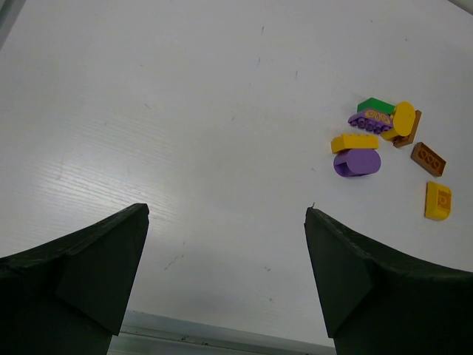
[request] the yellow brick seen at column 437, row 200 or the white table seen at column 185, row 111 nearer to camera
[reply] Looking at the yellow brick seen at column 437, row 200 and the white table seen at column 185, row 111, the camera sits closer to the white table.
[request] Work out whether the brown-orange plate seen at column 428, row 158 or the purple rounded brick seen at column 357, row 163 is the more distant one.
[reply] Of the brown-orange plate seen at column 428, row 158 and the purple rounded brick seen at column 357, row 163, the more remote from the camera is the brown-orange plate.
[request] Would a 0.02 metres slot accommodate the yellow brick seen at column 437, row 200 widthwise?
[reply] No
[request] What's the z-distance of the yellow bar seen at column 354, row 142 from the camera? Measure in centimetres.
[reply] The range from the camera to the yellow bar seen at column 354, row 142 is 42.9 centimetres.
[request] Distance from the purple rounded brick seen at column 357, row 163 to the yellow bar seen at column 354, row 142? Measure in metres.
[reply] As the crow flies, the yellow bar seen at column 354, row 142 to the purple rounded brick seen at column 357, row 163 is 0.031 metres.
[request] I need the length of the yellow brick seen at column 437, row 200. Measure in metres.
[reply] The overall length of the yellow brick seen at column 437, row 200 works out to 0.059 metres.
